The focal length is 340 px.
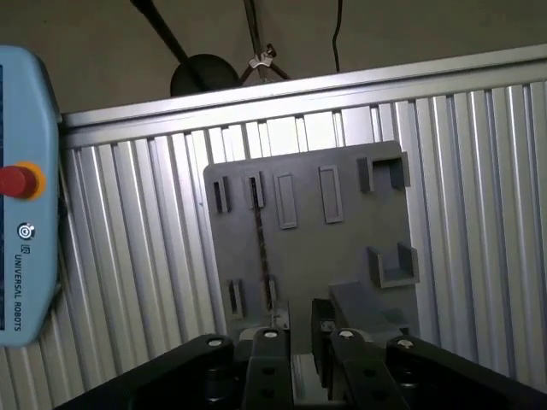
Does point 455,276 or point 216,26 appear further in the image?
point 216,26

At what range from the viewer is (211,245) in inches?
14.35

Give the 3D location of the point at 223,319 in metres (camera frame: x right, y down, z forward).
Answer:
(-0.055, 0.121, 0.370)

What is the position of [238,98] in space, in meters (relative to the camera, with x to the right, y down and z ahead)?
(-0.038, -0.115, 0.352)

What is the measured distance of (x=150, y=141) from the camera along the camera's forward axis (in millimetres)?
360

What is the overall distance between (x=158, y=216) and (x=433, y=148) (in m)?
0.301

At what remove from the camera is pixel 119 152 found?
14.13 inches

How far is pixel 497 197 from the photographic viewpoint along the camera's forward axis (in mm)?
359

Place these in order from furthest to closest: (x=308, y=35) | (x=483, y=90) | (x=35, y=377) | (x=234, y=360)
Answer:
(x=308, y=35) > (x=35, y=377) > (x=483, y=90) > (x=234, y=360)

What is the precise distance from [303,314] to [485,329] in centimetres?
20.2

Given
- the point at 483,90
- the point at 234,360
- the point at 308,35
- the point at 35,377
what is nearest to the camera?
the point at 234,360

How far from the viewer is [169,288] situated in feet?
1.205

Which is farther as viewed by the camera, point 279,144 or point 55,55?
point 55,55

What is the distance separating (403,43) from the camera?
43.26 inches

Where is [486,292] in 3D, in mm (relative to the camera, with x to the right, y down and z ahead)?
(233, 92, 367)

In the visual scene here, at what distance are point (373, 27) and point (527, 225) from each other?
95.8 centimetres

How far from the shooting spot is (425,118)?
35.2 centimetres

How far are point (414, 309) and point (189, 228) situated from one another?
0.851 ft

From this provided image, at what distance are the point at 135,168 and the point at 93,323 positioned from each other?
0.178 meters

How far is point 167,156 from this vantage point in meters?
0.357

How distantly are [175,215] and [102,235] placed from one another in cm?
8.3

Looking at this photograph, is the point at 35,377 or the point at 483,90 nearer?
the point at 483,90

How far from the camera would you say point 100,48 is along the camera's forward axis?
1.112 m
